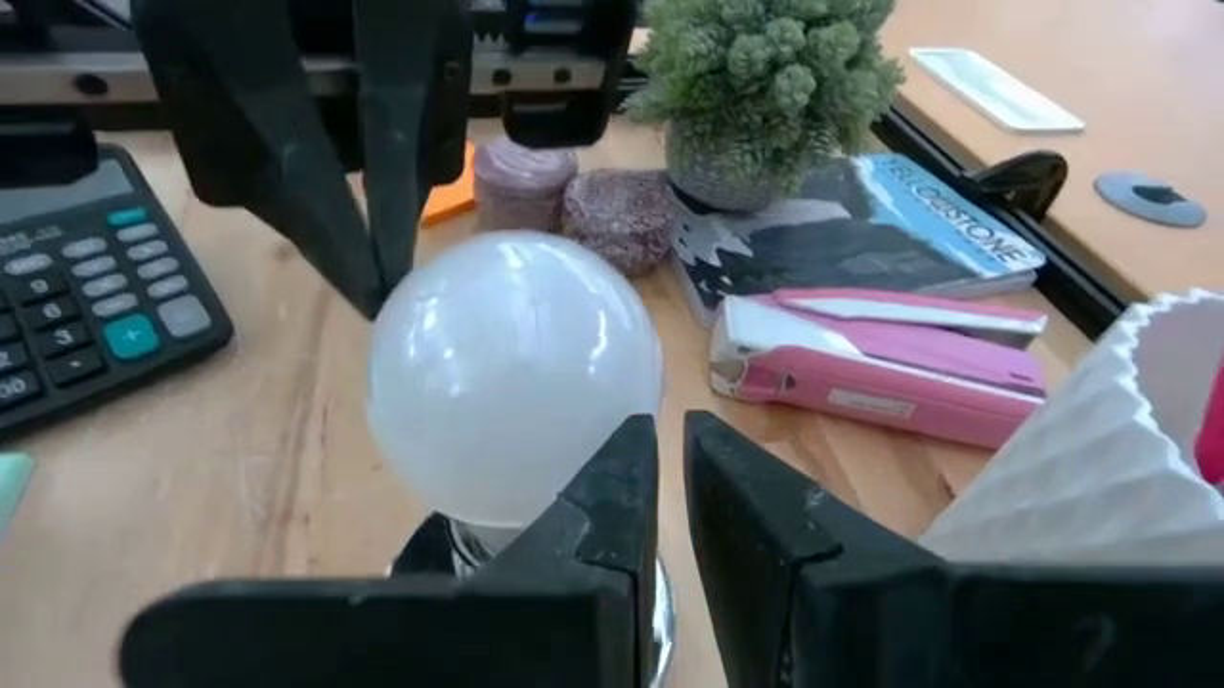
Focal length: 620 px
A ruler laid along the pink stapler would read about 15.1 cm.
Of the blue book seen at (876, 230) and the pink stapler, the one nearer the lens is the pink stapler.
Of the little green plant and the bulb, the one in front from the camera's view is the bulb.
